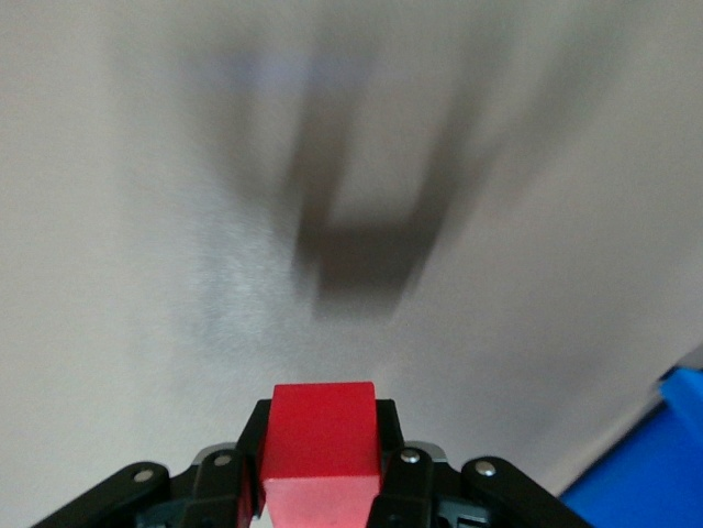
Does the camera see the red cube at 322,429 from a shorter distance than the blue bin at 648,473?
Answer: Yes.
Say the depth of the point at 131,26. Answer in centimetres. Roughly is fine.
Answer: 13 centimetres.
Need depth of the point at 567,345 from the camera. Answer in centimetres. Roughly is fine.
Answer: 22 centimetres.
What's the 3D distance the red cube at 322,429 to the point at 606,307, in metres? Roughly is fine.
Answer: 0.15 metres.
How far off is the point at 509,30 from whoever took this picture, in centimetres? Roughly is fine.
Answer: 13 centimetres.
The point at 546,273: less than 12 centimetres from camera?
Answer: No.
